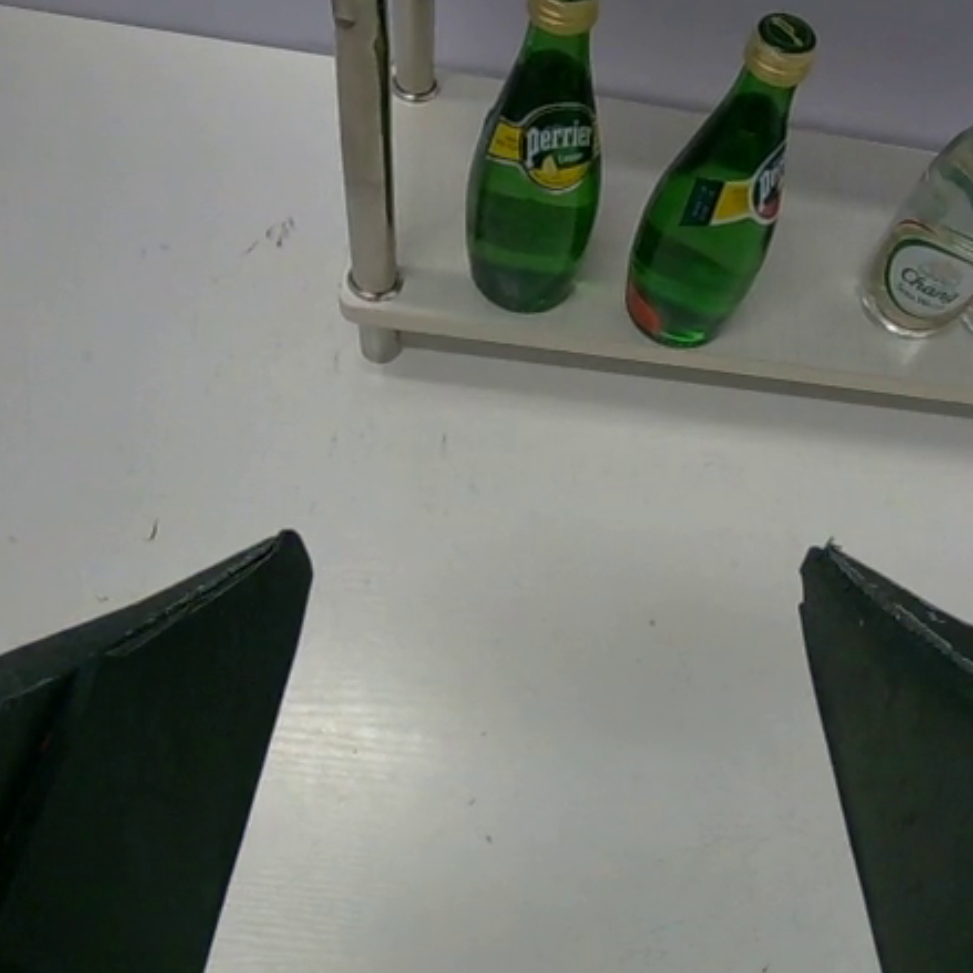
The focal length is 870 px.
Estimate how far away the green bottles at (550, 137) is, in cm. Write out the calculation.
Real size ~ 5.5 cm
Edge pixels: (482, 127), (598, 144)
Size in the image = sqrt((598 - 482)**2 + (144 - 127)**2) = 117 px
Distance = focal length * real size / size in the image = 870 * 5.5 / 117 = 40.9 cm
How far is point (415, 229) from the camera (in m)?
0.51
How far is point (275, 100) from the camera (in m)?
0.62
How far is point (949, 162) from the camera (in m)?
0.44
